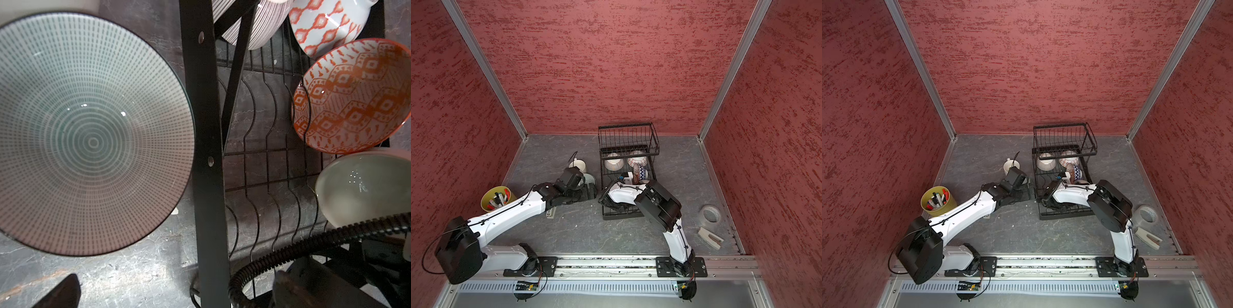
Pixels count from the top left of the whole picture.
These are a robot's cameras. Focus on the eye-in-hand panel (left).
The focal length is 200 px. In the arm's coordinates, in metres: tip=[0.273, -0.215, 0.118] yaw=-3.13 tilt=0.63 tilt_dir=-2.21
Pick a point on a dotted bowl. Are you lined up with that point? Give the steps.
Dotted bowl: at (70, 135)
Going straight down, the gripper lands at: (130, 229)
Gap right in the image ≈ -0.050 m
Gap up in the image ≈ 0.076 m
Image right, in the arm's axes = (cos(yaw), sin(yaw)) = (cos(-3.13), sin(-3.13)) = (-1.000, -0.012)
Image up, in the arm's axes = (-sin(yaw), cos(yaw)) = (0.012, -1.000)
Move = gap right × image right + gap up × image up = -0.050 × (-1.000, -0.012) + 0.076 × (0.012, -1.000) = (0.051, -0.075) m
Target = tip + move = (0.273, -0.215) + (0.051, -0.075) = (0.324, -0.290) m
Length of the move = √(0.051² + (-0.075)²) = 0.091 m
Lined up (within 0.02 m)? 0.091 ≥ 0.02, so no
